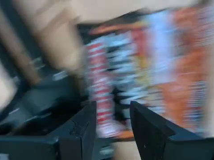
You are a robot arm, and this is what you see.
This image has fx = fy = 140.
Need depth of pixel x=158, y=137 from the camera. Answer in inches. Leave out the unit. 2.5
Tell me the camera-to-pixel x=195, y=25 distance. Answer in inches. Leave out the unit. 5.5
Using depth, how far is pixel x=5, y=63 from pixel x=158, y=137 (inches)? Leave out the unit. 9.1
